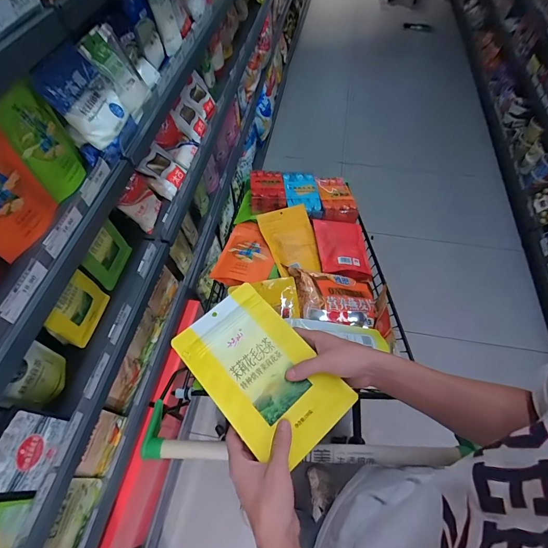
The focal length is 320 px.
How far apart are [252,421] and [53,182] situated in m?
0.575

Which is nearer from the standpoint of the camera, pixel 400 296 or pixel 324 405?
pixel 324 405

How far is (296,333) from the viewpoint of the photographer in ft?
1.562

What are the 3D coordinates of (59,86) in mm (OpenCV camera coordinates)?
(-409, -357, 619)

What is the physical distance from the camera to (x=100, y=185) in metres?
0.664

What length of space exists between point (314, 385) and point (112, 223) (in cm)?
74.2

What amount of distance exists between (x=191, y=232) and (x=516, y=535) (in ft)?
3.978

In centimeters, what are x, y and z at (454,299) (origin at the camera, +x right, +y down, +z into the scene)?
(116.8, 16.5, 207.6)

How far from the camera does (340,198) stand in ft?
3.143

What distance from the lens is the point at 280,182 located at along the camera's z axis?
3.231 ft

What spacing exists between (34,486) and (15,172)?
0.572 metres

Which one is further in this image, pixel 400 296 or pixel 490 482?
pixel 400 296

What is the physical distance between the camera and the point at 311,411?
0.423 meters

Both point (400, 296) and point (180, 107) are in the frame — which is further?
point (400, 296)

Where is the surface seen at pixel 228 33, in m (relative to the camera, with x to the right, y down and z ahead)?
(-0.225, -1.199, 1.611)

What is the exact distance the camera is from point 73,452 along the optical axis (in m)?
0.701

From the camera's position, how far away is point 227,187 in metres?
1.623

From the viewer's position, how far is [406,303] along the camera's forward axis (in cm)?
209.9

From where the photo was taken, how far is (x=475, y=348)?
1543 millimetres

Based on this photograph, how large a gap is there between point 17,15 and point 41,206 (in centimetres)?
28.8

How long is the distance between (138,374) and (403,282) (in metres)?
1.637

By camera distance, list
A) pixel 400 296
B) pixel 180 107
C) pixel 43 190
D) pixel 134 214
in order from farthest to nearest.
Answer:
pixel 400 296
pixel 180 107
pixel 134 214
pixel 43 190

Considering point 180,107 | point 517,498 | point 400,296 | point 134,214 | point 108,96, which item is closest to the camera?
point 517,498
